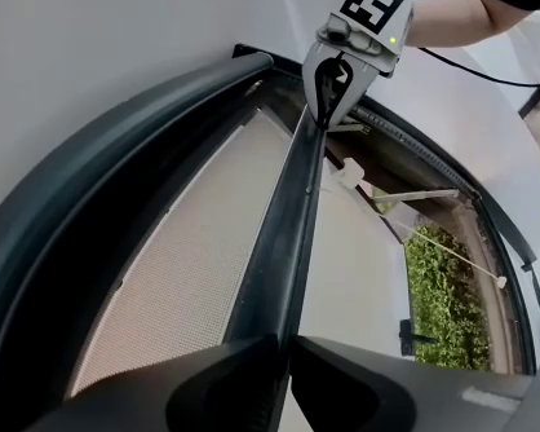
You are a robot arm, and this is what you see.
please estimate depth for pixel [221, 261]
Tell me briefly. The camera is 26.4cm from pixel [221, 261].
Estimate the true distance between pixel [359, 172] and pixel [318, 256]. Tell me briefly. It comes to 28.0cm.
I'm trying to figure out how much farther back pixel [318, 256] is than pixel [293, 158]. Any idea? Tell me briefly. Around 20.3cm deeper.
